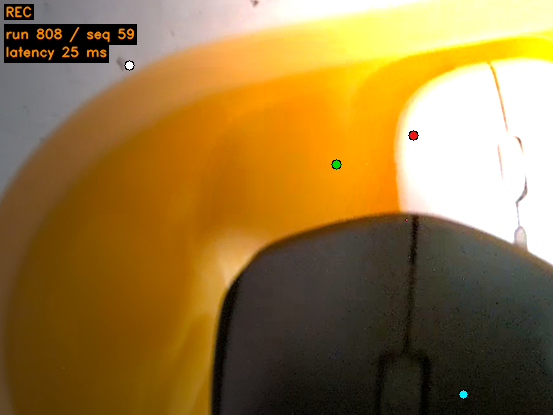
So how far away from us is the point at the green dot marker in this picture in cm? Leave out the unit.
12.2
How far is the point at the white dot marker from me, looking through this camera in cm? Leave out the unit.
11.9
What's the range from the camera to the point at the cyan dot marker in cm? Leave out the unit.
5.8
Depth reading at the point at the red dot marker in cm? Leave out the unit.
10.6
